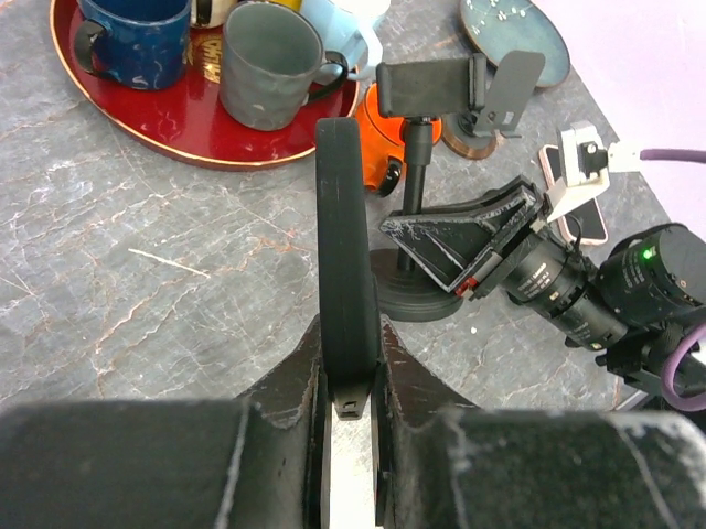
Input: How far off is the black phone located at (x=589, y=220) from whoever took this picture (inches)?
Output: About 23.3 inches from the camera.
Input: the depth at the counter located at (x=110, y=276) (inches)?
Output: Around 13.7 inches.
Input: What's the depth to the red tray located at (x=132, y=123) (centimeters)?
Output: About 39.7 centimeters.
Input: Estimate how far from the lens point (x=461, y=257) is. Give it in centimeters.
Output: Approximately 35.5 centimeters.
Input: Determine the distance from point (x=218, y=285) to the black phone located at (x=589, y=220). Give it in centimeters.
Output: About 49.5 centimeters.
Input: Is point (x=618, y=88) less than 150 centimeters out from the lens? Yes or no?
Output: yes
